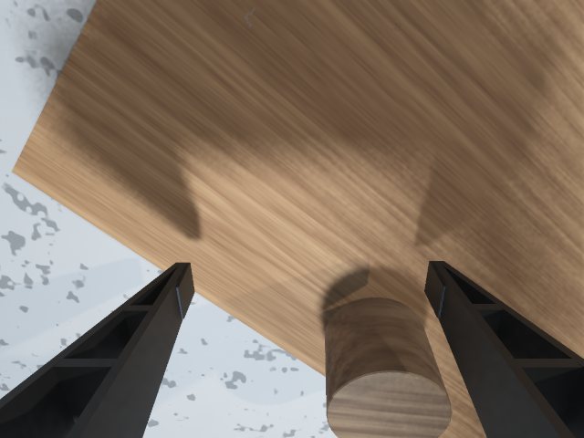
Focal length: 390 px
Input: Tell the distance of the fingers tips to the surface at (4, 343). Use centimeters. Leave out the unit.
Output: 16.2
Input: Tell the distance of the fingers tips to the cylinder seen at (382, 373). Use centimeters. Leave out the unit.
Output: 4.0
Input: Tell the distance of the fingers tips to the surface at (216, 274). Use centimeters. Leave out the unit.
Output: 4.6
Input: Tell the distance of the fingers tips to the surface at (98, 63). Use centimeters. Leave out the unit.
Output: 10.0
